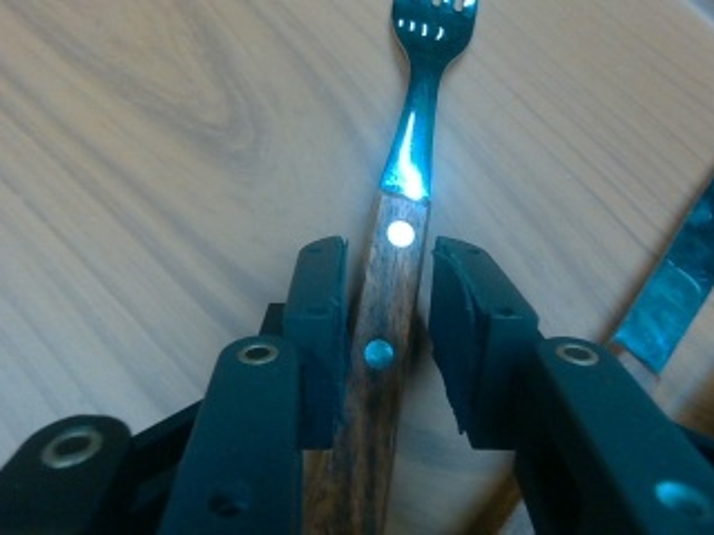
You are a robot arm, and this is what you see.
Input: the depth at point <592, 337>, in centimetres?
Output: 11.7 centimetres
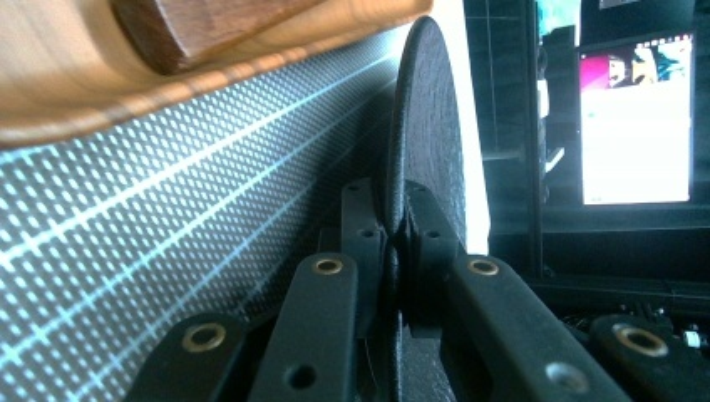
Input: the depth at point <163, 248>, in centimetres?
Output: 7.5 centimetres
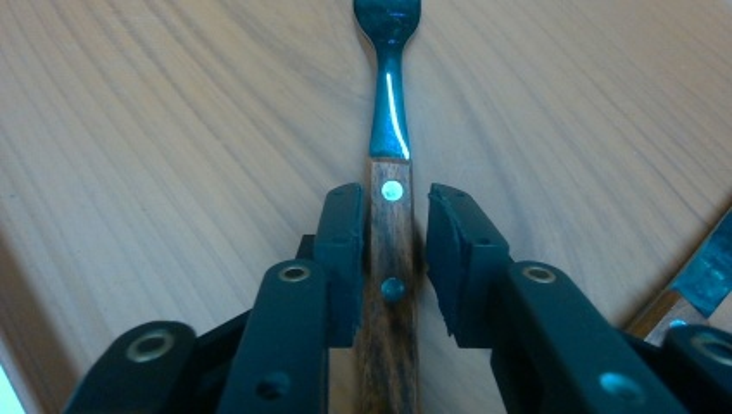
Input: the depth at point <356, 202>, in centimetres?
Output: 8.9 centimetres
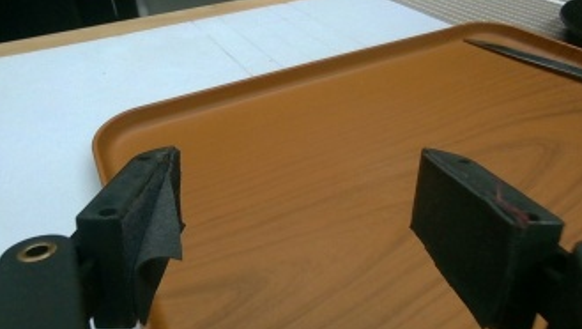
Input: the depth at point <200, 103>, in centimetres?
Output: 26.6 centimetres
